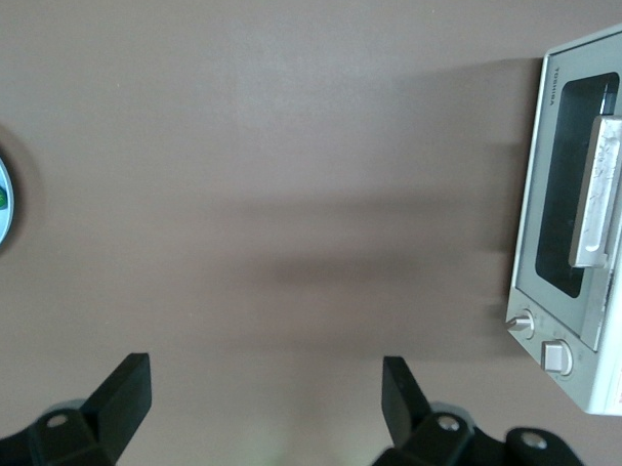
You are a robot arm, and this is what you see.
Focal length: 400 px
(1) So is the silver handle @ (597, 186) left of the fingers, or right of them?
Solution: Right.
(2) Would a 0.3 m advance of the TCP along its approach vector fall short of the silver handle @ (597, 186)? Yes or no?
Solution: no
